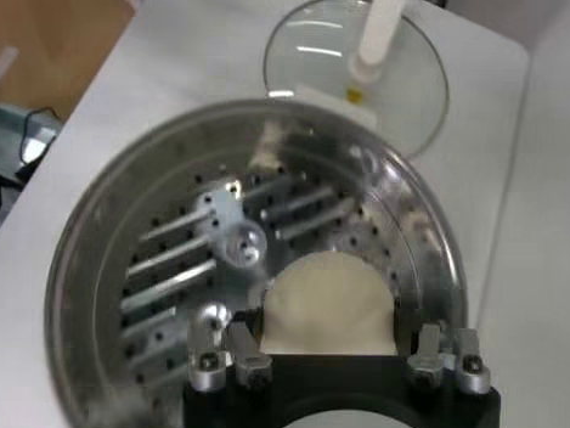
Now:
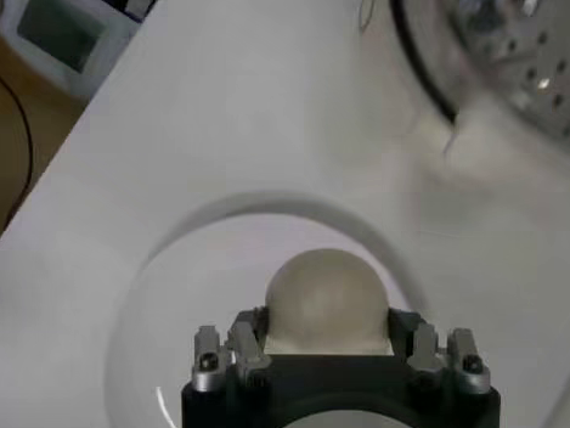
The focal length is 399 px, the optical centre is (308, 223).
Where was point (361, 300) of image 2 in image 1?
moved
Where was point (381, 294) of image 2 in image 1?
moved
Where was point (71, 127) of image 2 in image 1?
out of view
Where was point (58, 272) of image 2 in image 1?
out of view
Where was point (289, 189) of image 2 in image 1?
out of view
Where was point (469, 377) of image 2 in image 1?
on the gripper
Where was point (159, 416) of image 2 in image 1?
out of view
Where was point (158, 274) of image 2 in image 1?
out of view
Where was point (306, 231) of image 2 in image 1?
out of view
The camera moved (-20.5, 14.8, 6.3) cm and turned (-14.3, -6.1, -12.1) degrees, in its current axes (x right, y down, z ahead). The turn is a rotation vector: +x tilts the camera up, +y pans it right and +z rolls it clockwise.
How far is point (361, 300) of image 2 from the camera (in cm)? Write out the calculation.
Match in image 1: it moved, so can't triangulate
Estimated depth ≈ 21.2 cm
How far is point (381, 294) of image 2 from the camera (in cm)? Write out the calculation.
Match in image 1: it moved, so can't triangulate
Estimated depth ≈ 22.6 cm
